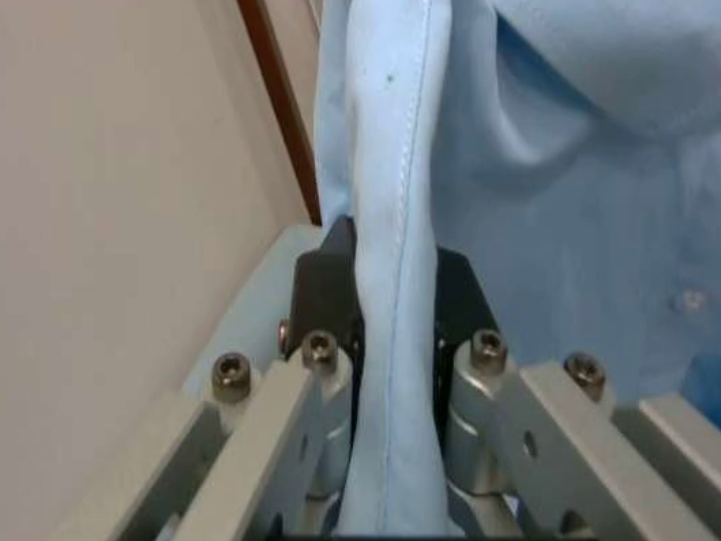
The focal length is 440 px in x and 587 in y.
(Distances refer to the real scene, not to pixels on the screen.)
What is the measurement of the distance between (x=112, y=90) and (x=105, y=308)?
22.6 centimetres

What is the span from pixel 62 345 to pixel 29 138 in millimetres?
181

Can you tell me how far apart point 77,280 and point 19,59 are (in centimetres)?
19.9

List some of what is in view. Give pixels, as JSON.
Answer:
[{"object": "shirt", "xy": [395, 192]}]

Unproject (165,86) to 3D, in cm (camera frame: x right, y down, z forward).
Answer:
(-30.5, -21.6, 66.3)

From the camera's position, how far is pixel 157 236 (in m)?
0.62

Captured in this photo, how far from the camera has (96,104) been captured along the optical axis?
0.55 m

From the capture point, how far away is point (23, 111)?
0.47 meters

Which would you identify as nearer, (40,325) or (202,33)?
(40,325)

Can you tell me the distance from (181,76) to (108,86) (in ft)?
0.48

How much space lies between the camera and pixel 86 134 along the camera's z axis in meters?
0.53

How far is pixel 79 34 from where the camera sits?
21.20 inches

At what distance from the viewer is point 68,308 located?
495 mm

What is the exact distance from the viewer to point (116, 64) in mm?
586

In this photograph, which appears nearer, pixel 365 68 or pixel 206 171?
pixel 365 68

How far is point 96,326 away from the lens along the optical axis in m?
0.53

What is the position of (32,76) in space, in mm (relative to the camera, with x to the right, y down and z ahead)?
(-382, -169, 478)

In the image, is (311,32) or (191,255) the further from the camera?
(311,32)
